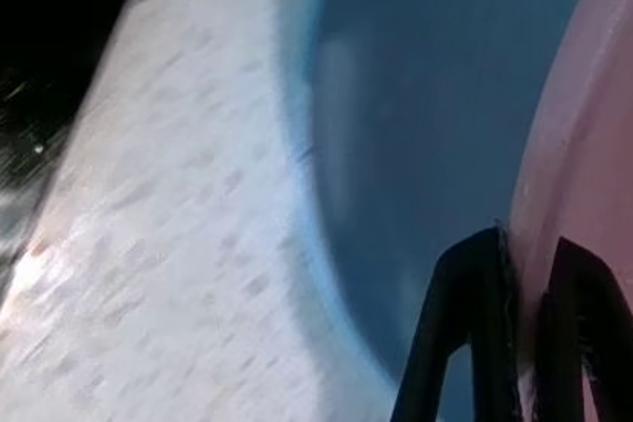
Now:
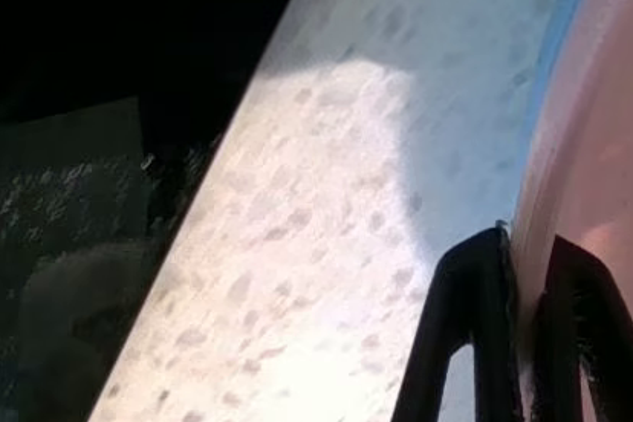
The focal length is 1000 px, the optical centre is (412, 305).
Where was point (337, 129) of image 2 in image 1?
[168, 118]
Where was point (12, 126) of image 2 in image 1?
out of view
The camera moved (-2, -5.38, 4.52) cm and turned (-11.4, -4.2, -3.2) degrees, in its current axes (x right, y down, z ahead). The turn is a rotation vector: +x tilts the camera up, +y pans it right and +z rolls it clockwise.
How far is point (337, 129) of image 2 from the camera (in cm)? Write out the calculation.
Same point in image 1: (168, 118)
Lens distortion: small
With the camera's turn undone = (168, 118) rotated by (11.4, 4.2, 3.2) degrees = (249, -106)
Parallax in y = -106 - 129 = -235 px
Pixels from centre = -106 - 305 = -411 px
Depth = (focal length × move down - pixels from centre × move ahead) / parallax = (1000 × (-5.38) - (-411) × 4.52) / (-235) = (-5380 - (-1857.72)) / (-235) = -3522.28 / (-235) = 15.0 cm
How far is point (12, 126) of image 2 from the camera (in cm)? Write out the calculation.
Same point in image 1: out of view, so can't triangulate
Depth by eye ≈ 13.3 cm
